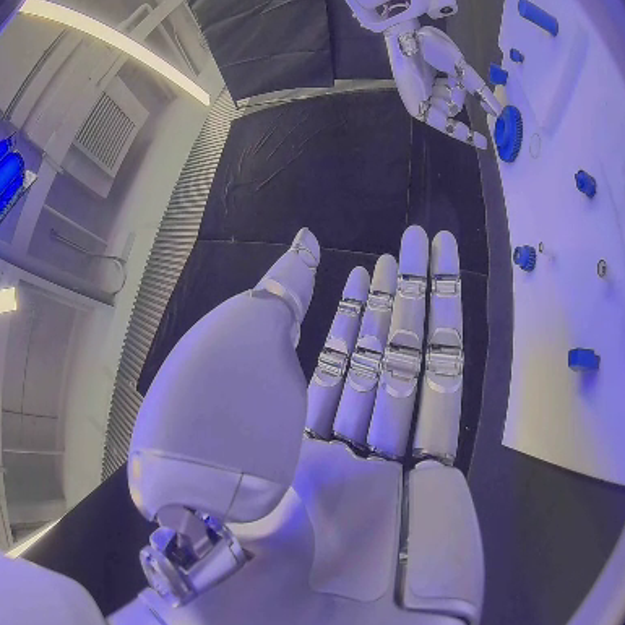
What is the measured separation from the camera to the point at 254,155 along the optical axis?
1.01 meters

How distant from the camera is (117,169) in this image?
139.9cm

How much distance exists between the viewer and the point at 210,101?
1415 millimetres

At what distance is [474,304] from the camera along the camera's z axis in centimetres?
59.8

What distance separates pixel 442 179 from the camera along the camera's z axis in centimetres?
69.8

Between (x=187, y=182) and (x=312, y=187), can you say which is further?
(x=187, y=182)

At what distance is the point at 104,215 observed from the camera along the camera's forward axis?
1.38 m

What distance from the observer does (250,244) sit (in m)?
0.87

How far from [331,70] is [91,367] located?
7.407 feet

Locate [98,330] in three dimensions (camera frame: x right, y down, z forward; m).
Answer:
(-1.598, 0.112, 1.149)

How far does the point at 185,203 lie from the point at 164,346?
697 mm

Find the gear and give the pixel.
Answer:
(510, 135)

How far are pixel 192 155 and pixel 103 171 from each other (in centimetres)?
109.8

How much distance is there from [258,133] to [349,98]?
514mm

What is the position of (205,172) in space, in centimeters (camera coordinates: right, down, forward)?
(-62.8, -67.9, 111.6)

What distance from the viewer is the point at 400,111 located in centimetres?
82.7

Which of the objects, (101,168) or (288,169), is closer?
(288,169)

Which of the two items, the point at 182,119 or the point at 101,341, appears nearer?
the point at 101,341
